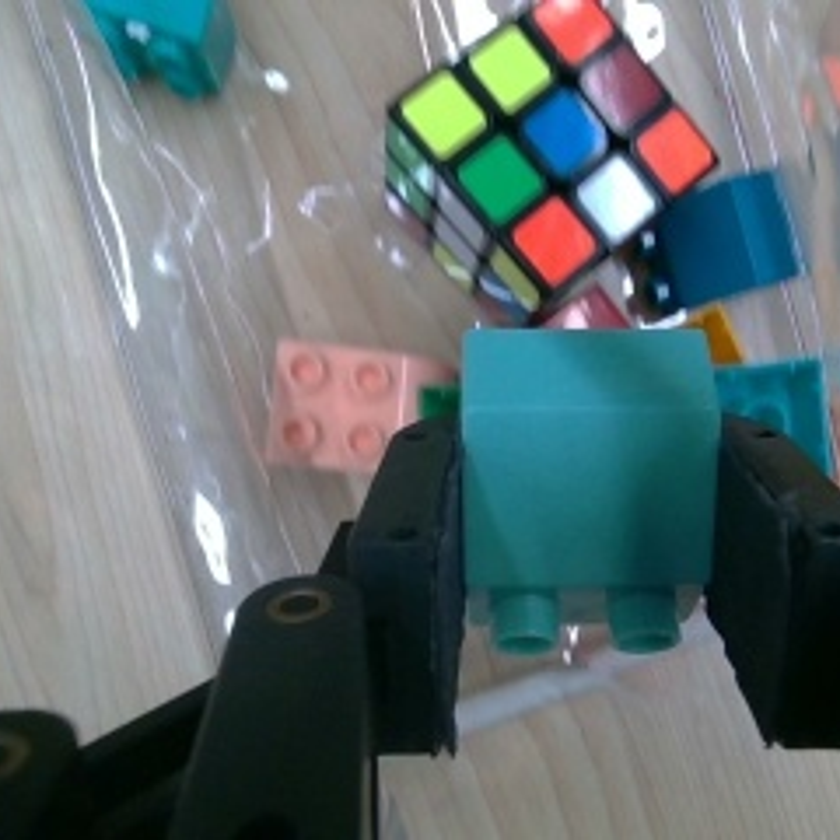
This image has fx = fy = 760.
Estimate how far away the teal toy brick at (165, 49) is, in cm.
18.1
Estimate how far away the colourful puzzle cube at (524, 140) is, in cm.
16.6
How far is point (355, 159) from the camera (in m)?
0.219
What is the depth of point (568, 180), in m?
0.170
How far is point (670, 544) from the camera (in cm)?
9.0
